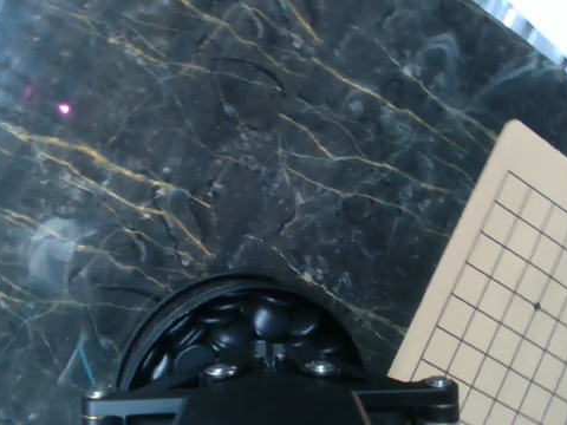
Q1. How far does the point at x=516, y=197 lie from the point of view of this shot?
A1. Maybe 37.6 centimeters.

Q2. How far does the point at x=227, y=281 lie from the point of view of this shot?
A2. Maybe 28.4 centimeters.

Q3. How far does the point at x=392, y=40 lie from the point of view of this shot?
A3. Maybe 34.3 centimeters.

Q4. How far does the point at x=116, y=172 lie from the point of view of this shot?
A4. Maybe 29.0 centimeters.

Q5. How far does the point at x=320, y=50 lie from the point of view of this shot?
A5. Maybe 32.7 centimeters.

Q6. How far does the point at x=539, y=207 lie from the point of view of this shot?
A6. Maybe 38.3 centimeters.

